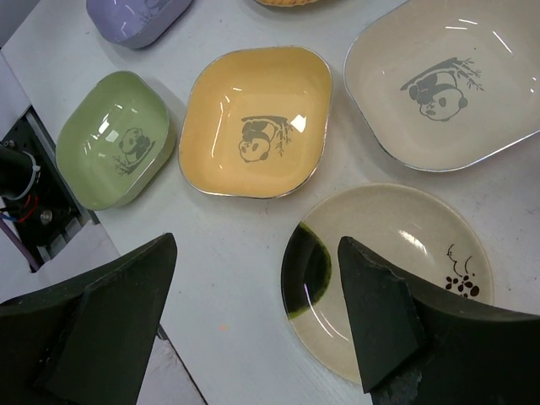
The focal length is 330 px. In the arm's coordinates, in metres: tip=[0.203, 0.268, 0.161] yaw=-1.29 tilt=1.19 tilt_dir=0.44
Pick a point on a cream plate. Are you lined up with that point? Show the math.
Cream plate: at (456, 51)
Spot straight below the gripper: (323, 269)
Error right in the picture ≈ 0.120 m
Error up in the picture ≈ 0.177 m
Picture right, in the arm's axes = (cos(yaw), sin(yaw)) = (cos(-1.29), sin(-1.29)) = (0.277, -0.961)
Picture up, in the arm's axes = (-sin(yaw), cos(yaw)) = (0.961, 0.277)
Move = error right * picture right + error up * picture up = 0.120 * (0.277, -0.961) + 0.177 * (0.961, 0.277) = (0.203, -0.066) m
New position = tip + move = (0.203, 0.268) + (0.203, -0.066) = (0.406, 0.202) m
Distance to move = sqrt(0.203^2 + (-0.066)^2) = 0.213 m
Lined up (within 0.02 m)? 0.213 >= 0.02, so no
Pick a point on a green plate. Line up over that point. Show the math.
Green plate: at (100, 126)
Spot straight below the gripper: (323, 269)
Error right in the picture ≈ -0.266 m
Error up in the picture ≈ 0.176 m
Picture right, in the arm's axes = (cos(yaw), sin(yaw)) = (cos(-1.29), sin(-1.29)) = (0.277, -0.961)
Picture up, in the arm's axes = (-sin(yaw), cos(yaw)) = (0.961, 0.277)
Move = error right * picture right + error up * picture up = -0.266 * (0.277, -0.961) + 0.176 * (0.961, 0.277) = (0.095, 0.304) m
New position = tip + move = (0.203, 0.268) + (0.095, 0.304) = (0.298, 0.572) m
Distance to move = sqrt(0.095^2 + 0.304^2) = 0.318 m
Lined up before moving (within 0.02 m)? 0.318 >= 0.02, so no
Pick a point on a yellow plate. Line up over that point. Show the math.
Yellow plate: at (253, 89)
Spot straight below the gripper: (323, 269)
Error right in the picture ≈ -0.065 m
Error up in the picture ≈ 0.182 m
Picture right, in the arm's axes = (cos(yaw), sin(yaw)) = (cos(-1.29), sin(-1.29)) = (0.277, -0.961)
Picture up, in the arm's axes = (-sin(yaw), cos(yaw)) = (0.961, 0.277)
Move = error right * picture right + error up * picture up = -0.065 * (0.277, -0.961) + 0.182 * (0.961, 0.277) = (0.157, 0.113) m
New position = tip + move = (0.203, 0.268) + (0.157, 0.113) = (0.360, 0.381) m
Distance to move = sqrt(0.157^2 + 0.113^2) = 0.193 m
Lined up before moving (within 0.02 m)? 0.193 >= 0.02, so no
